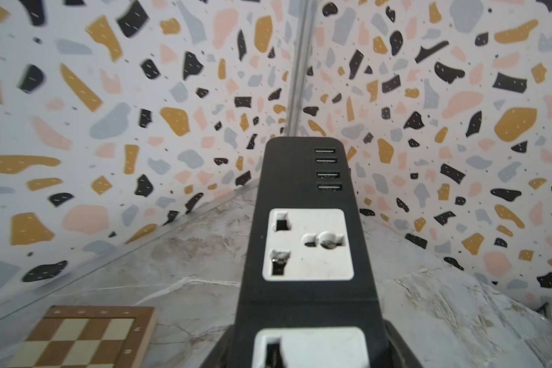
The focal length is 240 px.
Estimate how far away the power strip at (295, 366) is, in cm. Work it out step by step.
Actual size ≈ 3.2 cm
Endpoints: (251, 366), (369, 366)
Size in pixels = 369 − 251 = 118 px
Depth = focal length × actual size ÷ size in pixels = 240 × 3.2 ÷ 118 = 6.5 cm
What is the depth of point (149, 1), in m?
0.344
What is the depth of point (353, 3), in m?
0.543
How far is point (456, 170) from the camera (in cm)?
54.2
